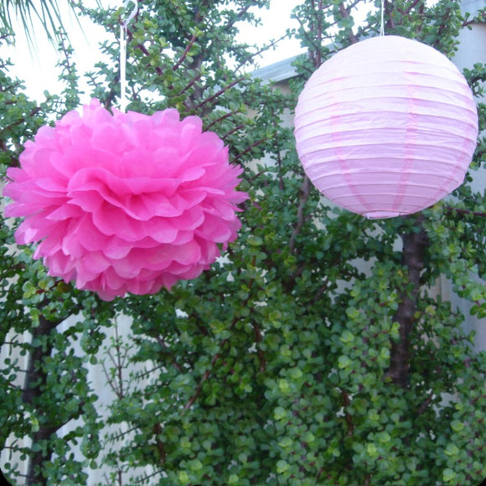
Of the brown branch located at (300, 212) and the tissue paper pom pom located at (125, 199), nearest the camera position is the tissue paper pom pom.
Judging by eye, the tree trunk located at (408, 302) is 1.79 metres from the camera.
The estimated depth of the spot at (228, 186) from the camera is 1.39 metres.
The tissue paper pom pom located at (125, 199) and the tree trunk located at (408, 302) sit about 0.72 metres from each other.
The camera sees the spot at (403, 11) at a depth of 1.82 metres.
